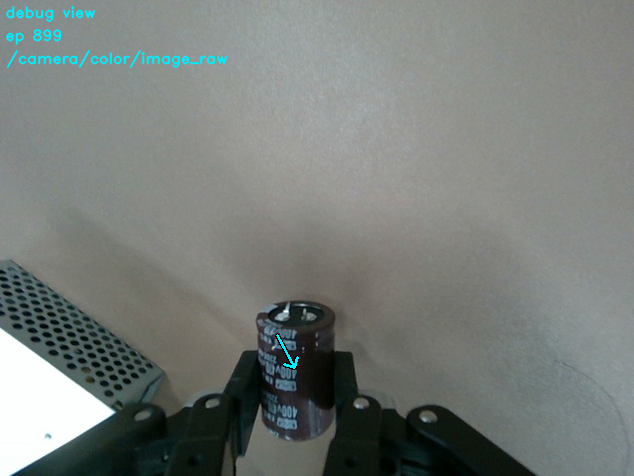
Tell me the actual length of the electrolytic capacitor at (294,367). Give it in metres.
about 0.05 meters

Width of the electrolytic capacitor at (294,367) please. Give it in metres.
about 0.03 meters

